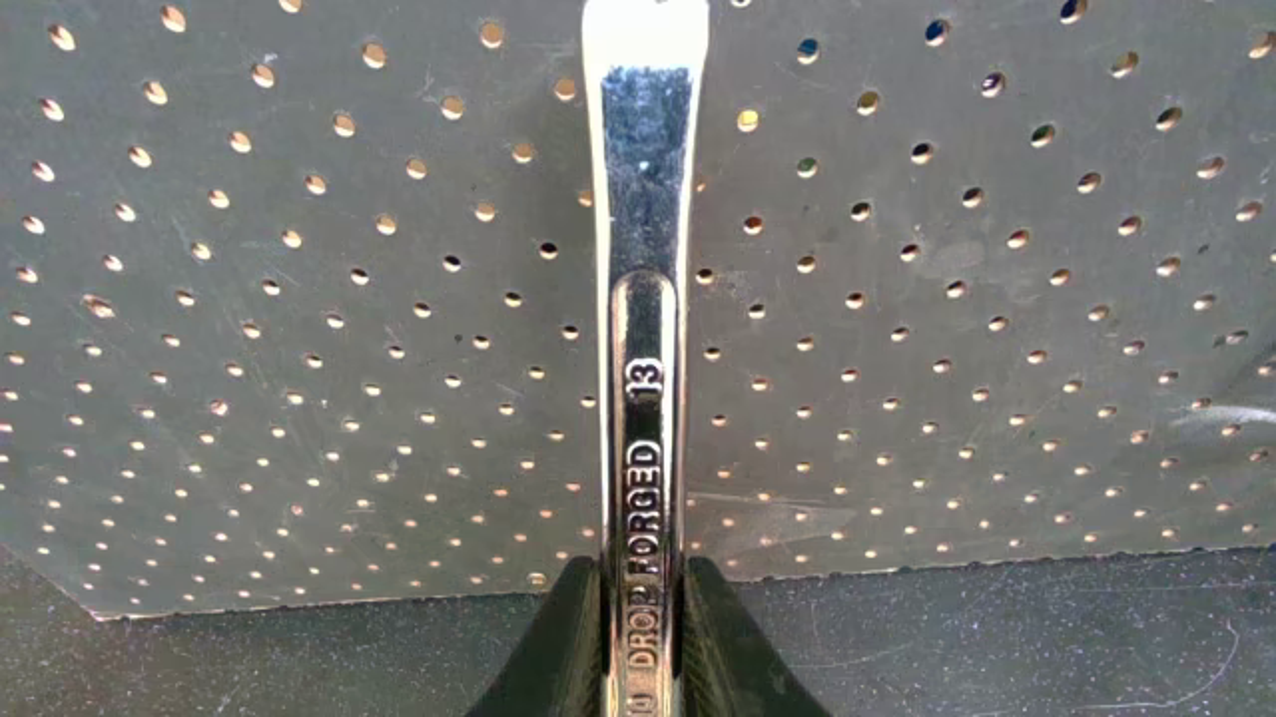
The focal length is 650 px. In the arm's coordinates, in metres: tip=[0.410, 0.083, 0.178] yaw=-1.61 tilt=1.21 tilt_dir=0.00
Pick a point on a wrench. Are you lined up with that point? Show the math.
Wrench: pixel (638, 299)
Going straight down, the gripper lands at: (626, 599)
Gap right in the picture: about 0.006 m
Gap up in the picture: about 0.019 m
Picture right, in the arm's axes = (cos(yaw), sin(yaw)) = (cos(-1.61), sin(-1.61)) = (-0.039, -0.999)
Picture up, in the arm's axes = (-sin(yaw), cos(yaw)) = (0.999, -0.039)
Move = gap right * picture right + gap up * picture up = 0.006 * (-0.039, -0.999) + 0.019 * (0.999, -0.039) = (0.019, -0.007) m
Goal = tip + move = (0.410, 0.083) + (0.019, -0.007) = (0.429, 0.076) m
Length of the move = sqrt(0.019^2 + (-0.007)^2) = 0.02025 m
Lined up (within 0.02 m)? 0.02025 >= 0.02, so no
